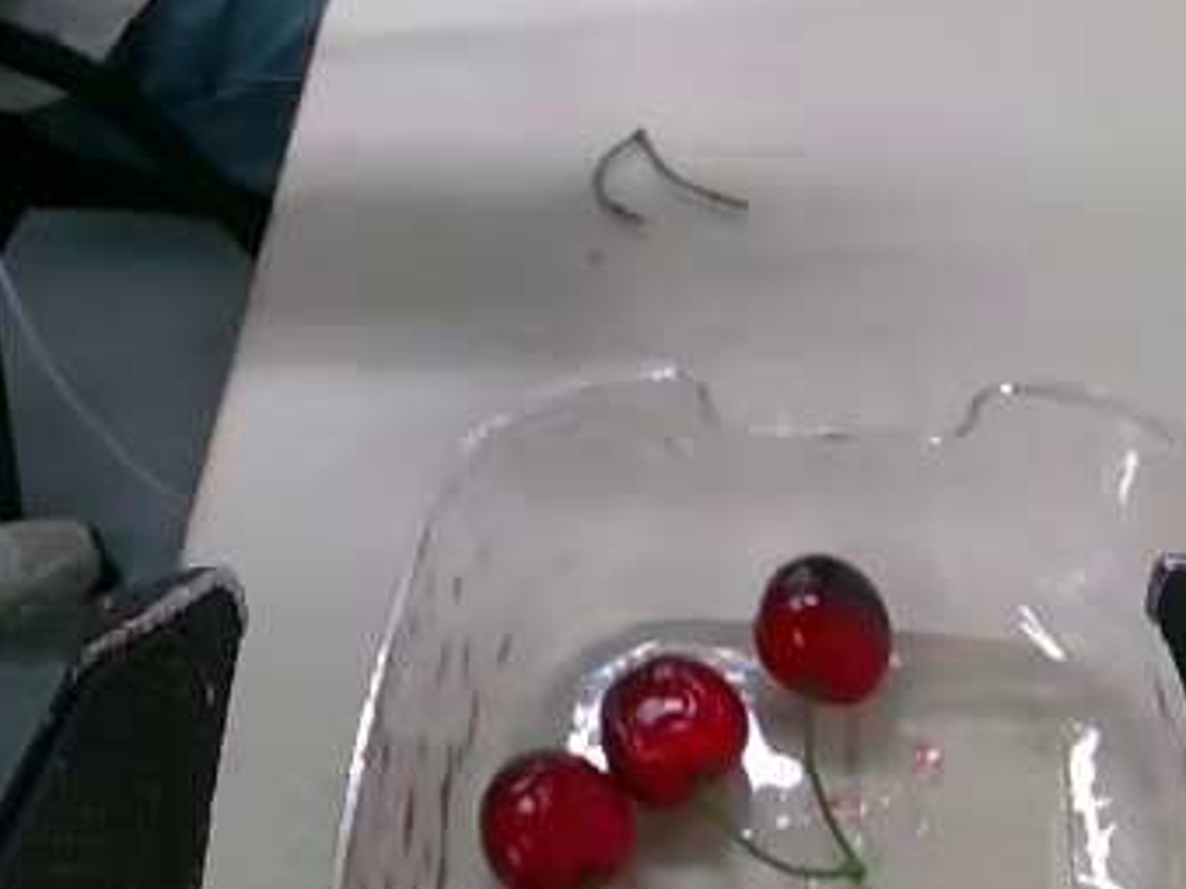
the round red cherry at (827, 624) physical width: 2.8 cm
the round red cherry at (827, 624) distance from viewpoint: 29.2 cm
